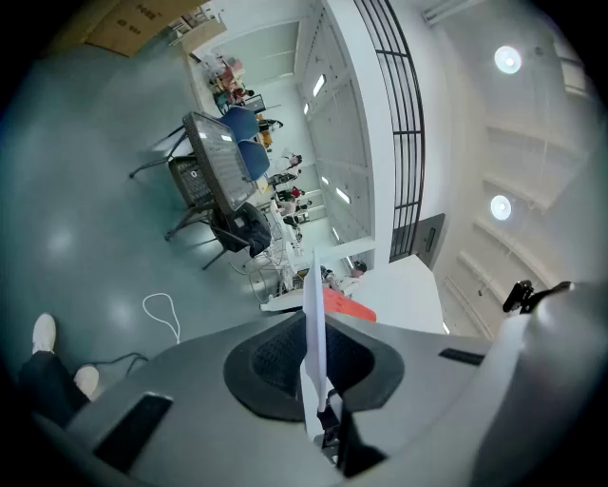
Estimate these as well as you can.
Prompt: Judging by depth only, is the spot at (x=244, y=207) nearer to the viewer than the spot at (x=434, y=275)? Write 1 for yes and 0 for no.
Response: 1

Prompt: Which is the more distant of the spot at (x=373, y=172) and the spot at (x=281, y=137)?
Response: spot at (x=281, y=137)

Prompt: Can you measure the spot at (x=296, y=161) to the spot at (x=434, y=275), in centimetres? Just the number.
Response: 636

Prompt: Which sits in front relative to the camera, the spot at (x=240, y=300) or the spot at (x=347, y=138)?
Response: spot at (x=240, y=300)

Prompt: From the spot at (x=240, y=300), how far is the spot at (x=244, y=207), in centimetres? Just the number.
Response: 112

